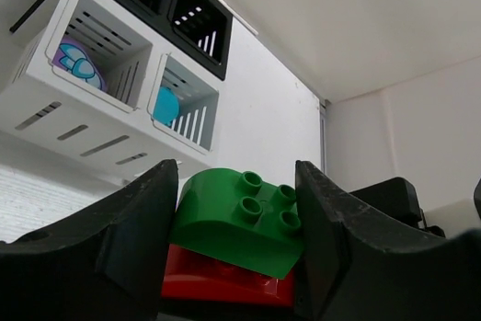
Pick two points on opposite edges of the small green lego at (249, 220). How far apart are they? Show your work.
True size ≈ 4.8 cm
Opposite edges: (182, 198), (302, 238)
Size in the image = √((302 − 182)² + (238 − 198)²) = 126 px
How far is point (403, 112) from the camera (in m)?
0.87
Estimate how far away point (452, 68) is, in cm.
83.1
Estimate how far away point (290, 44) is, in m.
0.82
